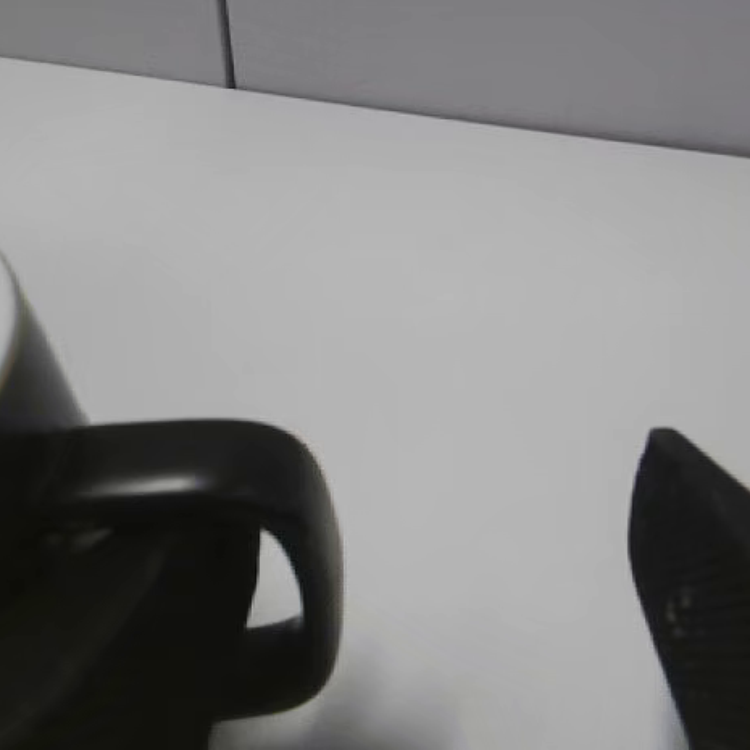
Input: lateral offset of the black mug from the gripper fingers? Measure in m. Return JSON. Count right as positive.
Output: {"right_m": -0.031}
